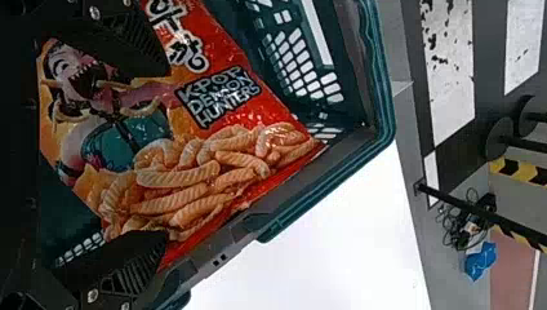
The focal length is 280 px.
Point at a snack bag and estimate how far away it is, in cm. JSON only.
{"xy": [169, 147], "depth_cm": 17.7}
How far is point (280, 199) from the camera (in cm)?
18.8
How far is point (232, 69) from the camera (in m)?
0.201
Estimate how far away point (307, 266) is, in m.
0.430
